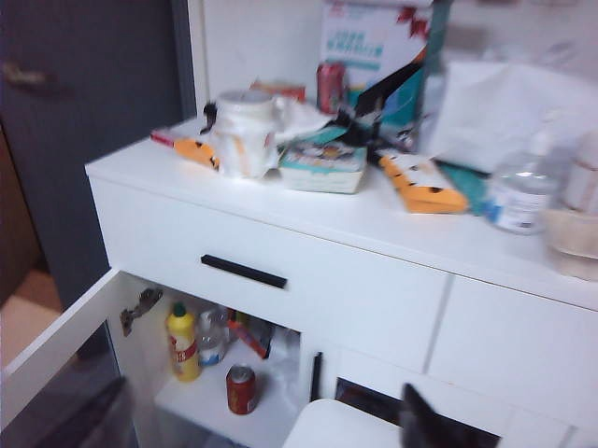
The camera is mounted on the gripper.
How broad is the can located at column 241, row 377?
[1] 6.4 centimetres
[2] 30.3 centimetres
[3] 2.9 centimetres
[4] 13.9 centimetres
[1] 6.4 centimetres
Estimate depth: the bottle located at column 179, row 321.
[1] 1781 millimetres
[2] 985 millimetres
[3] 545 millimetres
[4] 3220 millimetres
[2] 985 millimetres
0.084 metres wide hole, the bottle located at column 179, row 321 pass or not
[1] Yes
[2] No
[1] Yes
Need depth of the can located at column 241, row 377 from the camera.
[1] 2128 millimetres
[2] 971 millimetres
[2] 971 millimetres
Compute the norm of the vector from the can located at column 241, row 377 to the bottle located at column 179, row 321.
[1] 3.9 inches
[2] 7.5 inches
[2] 7.5 inches
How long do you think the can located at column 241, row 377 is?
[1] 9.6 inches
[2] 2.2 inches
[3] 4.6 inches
[3] 4.6 inches
